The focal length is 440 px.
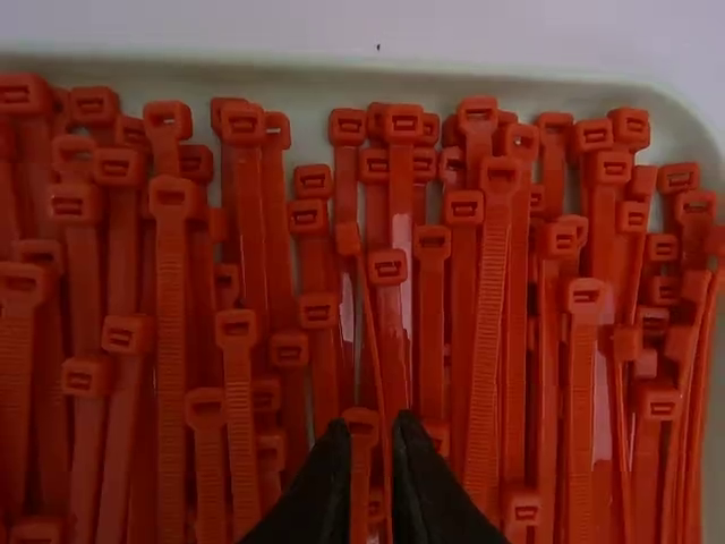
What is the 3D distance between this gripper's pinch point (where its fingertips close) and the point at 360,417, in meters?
0.01

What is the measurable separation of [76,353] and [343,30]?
0.10 meters

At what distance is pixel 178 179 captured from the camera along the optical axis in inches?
3.69

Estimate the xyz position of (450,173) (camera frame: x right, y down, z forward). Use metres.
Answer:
(0.020, -0.026, 0.112)

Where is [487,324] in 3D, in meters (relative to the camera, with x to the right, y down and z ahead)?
(0.028, 0.012, 0.108)

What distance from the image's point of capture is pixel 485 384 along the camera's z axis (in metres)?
0.11

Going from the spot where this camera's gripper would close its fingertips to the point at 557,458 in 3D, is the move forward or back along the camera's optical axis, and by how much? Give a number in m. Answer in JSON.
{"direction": "forward", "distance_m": 0.021}

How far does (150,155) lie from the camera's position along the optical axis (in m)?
0.10

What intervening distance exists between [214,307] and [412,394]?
0.173ft

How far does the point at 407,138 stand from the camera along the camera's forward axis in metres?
0.11

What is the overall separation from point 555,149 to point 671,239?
41mm

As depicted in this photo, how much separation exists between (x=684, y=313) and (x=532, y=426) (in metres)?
0.05

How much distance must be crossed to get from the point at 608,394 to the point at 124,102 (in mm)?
141

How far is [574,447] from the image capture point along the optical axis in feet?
0.37

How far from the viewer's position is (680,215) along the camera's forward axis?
0.396ft

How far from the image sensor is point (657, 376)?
116 millimetres

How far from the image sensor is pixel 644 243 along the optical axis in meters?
0.12

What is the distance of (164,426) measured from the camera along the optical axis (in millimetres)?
99

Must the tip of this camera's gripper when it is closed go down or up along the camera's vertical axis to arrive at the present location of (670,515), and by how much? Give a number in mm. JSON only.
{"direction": "down", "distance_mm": 30}

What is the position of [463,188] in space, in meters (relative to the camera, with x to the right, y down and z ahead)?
(0.023, -0.022, 0.111)

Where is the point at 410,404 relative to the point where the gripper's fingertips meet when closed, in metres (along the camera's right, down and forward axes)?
(0.009, -0.003, 0.016)

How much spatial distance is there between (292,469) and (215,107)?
80 millimetres
